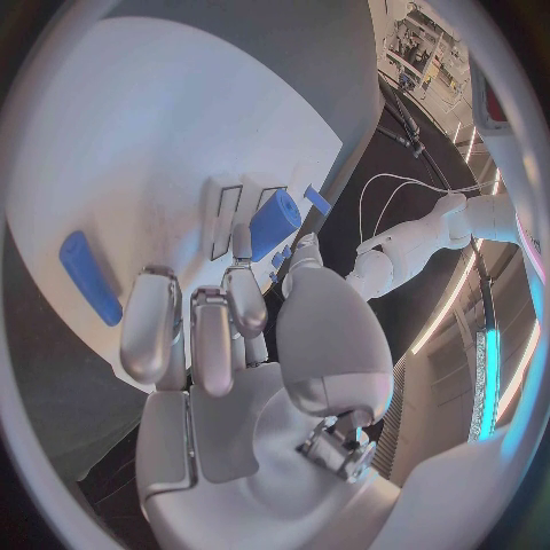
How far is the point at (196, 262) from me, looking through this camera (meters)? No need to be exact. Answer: 0.12
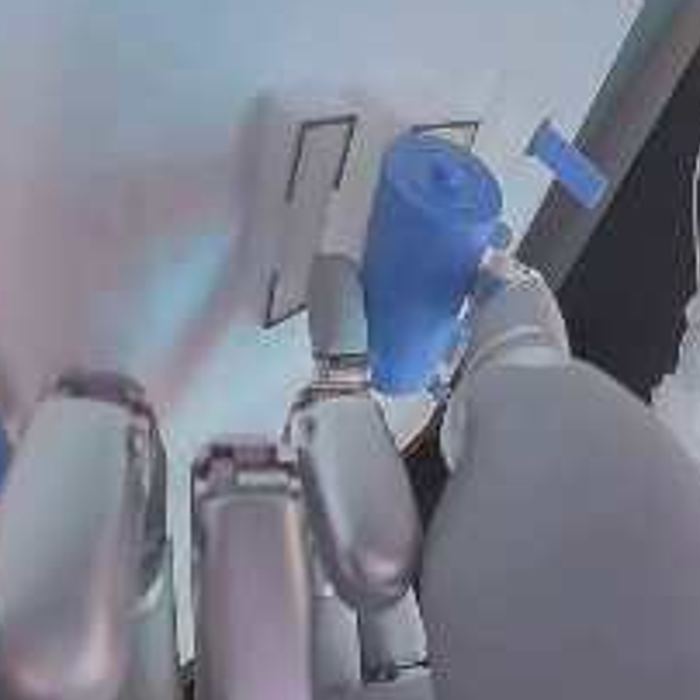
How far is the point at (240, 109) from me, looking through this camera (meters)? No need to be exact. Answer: 0.10
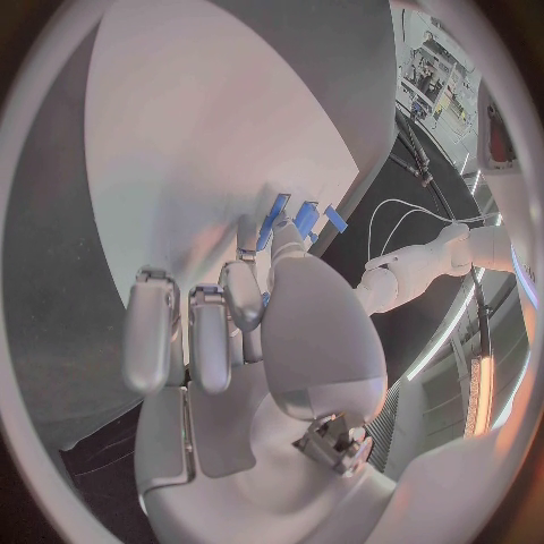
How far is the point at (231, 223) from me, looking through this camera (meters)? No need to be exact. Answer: 0.11
